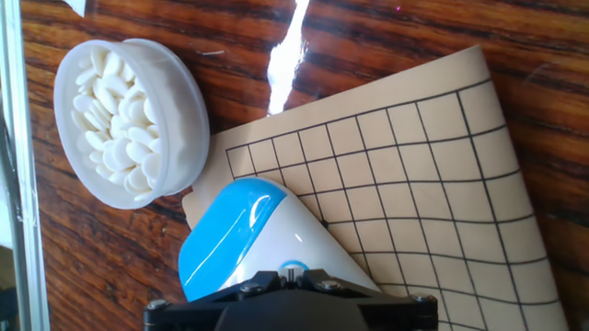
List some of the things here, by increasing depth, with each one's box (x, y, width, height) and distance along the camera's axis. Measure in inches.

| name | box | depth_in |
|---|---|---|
| paper grid game board | [184, 48, 383, 283] | 9.0 |
| white game piece | [144, 98, 13, 26] | 11.4 |
| white plastic container | [54, 40, 156, 170] | 11.5 |
| white game piece | [148, 138, 13, 16] | 11.7 |
| white game piece | [102, 51, 20, 26] | 11.7 |
| white game piece | [128, 126, 26, 20] | 11.8 |
| white game piece | [141, 154, 20, 28] | 11.9 |
| white game piece | [90, 47, 16, 29] | 11.9 |
| white game piece | [101, 75, 28, 22] | 11.9 |
| white game piece | [126, 142, 26, 22] | 12.1 |
| white game piece | [96, 86, 22, 29] | 12.3 |
| white game piece | [75, 68, 22, 18] | 12.4 |
| white game piece | [128, 166, 22, 26] | 12.4 |
| white game piece | [109, 169, 22, 16] | 12.9 |
| white game piece | [73, 95, 22, 18] | 12.9 |
| white game piece | [85, 131, 21, 21] | 13.2 |
| white game piece | [71, 110, 26, 21] | 13.2 |
| white game piece | [96, 165, 17, 13] | 13.2 |
| white game piece | [89, 151, 14, 13] | 13.3 |

